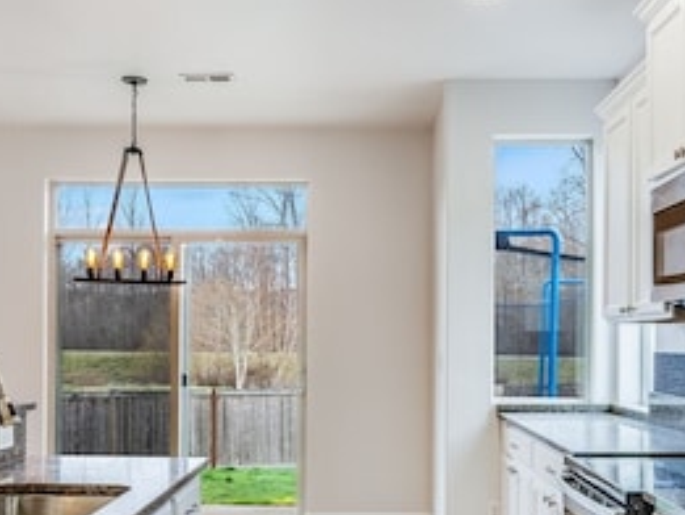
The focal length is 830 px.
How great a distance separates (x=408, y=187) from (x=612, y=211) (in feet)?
7.16

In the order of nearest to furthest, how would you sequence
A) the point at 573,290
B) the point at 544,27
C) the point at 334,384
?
1. the point at 544,27
2. the point at 573,290
3. the point at 334,384

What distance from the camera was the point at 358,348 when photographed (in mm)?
5803

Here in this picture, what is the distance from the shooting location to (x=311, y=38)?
4.24 meters

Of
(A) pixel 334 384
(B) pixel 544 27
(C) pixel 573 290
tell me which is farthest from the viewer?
(A) pixel 334 384

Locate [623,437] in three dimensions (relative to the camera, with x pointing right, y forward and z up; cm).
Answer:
(118, 342, -76)

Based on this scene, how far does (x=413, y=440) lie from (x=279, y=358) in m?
1.12

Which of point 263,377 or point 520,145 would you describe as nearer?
point 520,145

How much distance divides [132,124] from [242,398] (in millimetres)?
2034

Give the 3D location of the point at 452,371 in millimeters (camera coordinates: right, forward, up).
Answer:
(632, 4703, -662)

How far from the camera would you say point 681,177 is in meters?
2.68

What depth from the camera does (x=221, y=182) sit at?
6044 millimetres

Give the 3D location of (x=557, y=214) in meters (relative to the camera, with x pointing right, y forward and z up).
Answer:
(1.28, 4.96, 0.24)

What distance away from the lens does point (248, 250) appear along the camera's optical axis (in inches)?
239

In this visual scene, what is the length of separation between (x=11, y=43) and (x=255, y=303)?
2.42m

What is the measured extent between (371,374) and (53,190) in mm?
2654

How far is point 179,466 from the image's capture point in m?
2.63

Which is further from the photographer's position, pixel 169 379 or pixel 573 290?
pixel 169 379

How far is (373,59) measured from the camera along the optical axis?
14.9 feet

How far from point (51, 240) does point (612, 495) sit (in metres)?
4.81

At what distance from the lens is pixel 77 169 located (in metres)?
6.06

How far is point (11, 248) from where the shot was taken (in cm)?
599
